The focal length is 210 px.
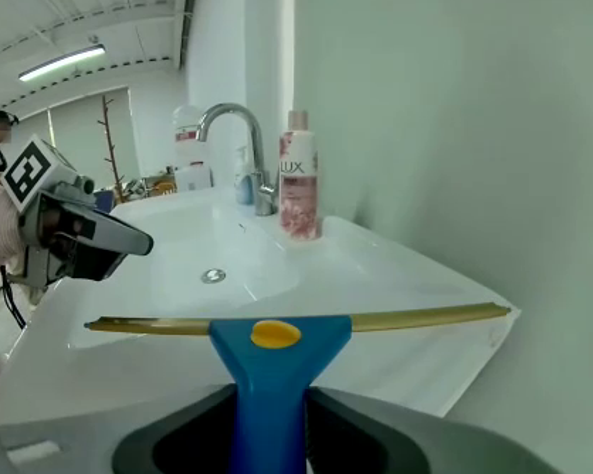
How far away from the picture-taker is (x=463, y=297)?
0.686ft

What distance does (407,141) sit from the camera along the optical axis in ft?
1.265

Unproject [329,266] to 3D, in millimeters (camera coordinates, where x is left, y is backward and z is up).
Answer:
(-53, -336, -45)

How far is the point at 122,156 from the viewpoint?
11.558ft

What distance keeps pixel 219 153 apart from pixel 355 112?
1.028m

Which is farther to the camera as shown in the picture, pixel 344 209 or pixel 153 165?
pixel 153 165

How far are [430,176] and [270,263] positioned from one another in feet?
1.081

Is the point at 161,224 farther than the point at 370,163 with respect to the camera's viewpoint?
Yes

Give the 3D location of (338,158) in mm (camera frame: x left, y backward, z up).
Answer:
(-112, -576, 212)

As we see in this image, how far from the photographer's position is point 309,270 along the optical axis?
32.5 centimetres

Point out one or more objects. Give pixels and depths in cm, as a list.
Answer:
- blade (422, 321): 13.5 cm
- blue handle (258, 463): 5.0 cm

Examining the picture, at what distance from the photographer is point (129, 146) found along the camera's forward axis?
353.8cm

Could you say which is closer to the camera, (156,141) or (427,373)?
(427,373)

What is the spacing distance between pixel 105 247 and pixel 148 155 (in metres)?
4.798

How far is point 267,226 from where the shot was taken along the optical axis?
0.472 meters

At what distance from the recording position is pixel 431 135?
13.36 inches

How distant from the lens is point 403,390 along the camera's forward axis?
137mm

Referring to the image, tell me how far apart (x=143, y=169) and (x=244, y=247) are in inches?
181.60
